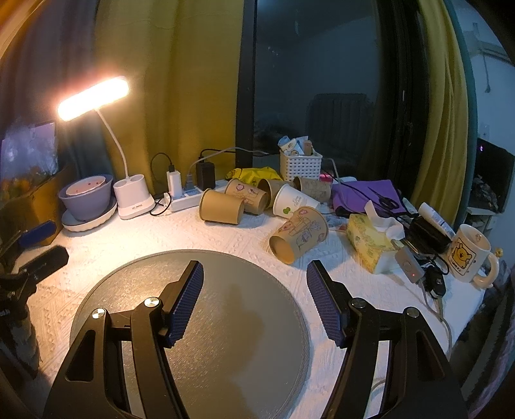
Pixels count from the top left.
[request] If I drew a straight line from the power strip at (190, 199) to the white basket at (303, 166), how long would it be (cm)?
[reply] 29.3
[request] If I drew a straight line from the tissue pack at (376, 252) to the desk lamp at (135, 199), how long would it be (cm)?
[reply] 53.7
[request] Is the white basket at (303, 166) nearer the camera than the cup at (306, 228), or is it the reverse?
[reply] cup
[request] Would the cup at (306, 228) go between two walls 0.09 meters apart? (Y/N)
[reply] Y
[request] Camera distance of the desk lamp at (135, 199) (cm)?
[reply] 44.4
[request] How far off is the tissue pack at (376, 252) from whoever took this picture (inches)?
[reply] 10.3
